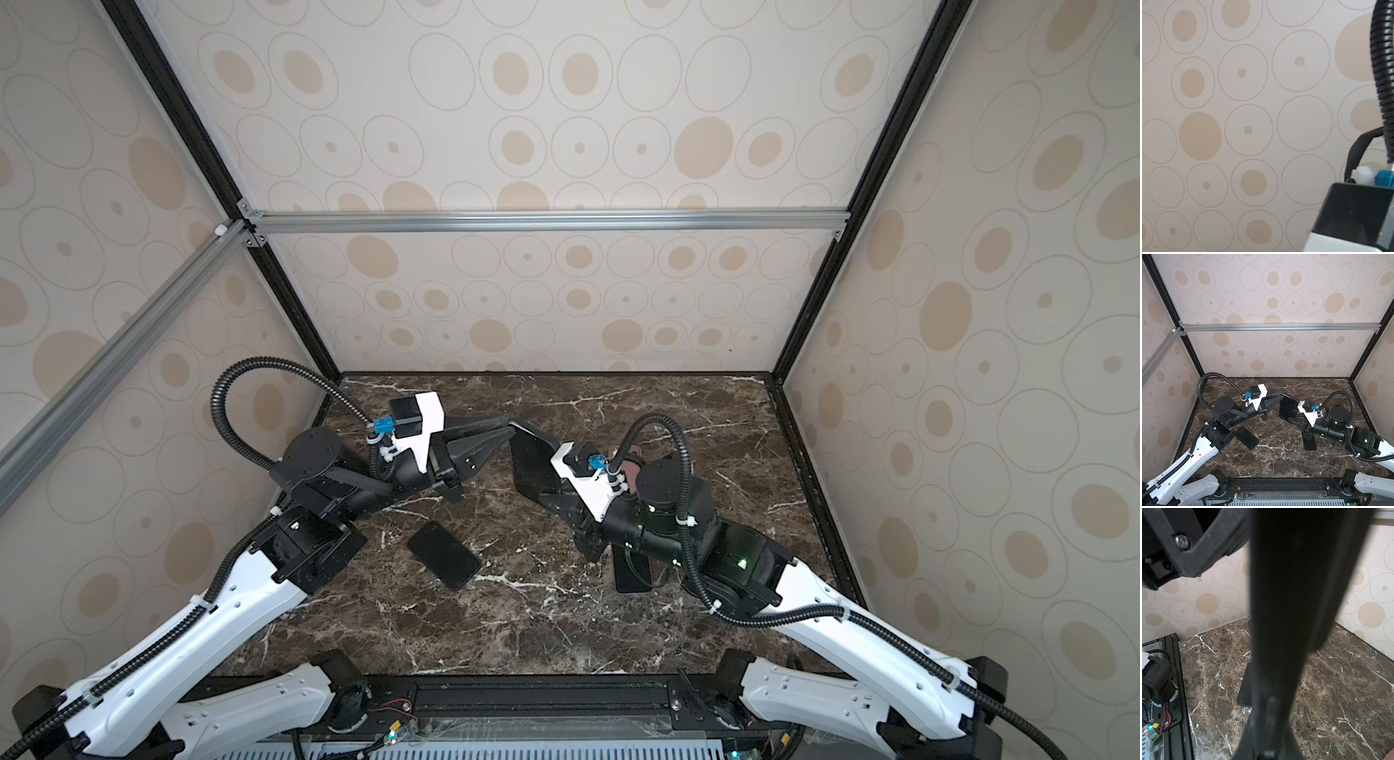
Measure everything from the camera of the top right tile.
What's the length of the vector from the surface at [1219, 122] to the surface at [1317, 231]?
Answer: Best guess: 62 cm.
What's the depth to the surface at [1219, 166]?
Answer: 76 cm.
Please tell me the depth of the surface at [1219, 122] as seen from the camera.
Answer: Looks like 75 cm.
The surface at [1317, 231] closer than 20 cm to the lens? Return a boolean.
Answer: True
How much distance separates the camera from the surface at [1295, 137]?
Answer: About 73 cm from the camera.
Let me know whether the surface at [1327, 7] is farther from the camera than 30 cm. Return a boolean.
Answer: True
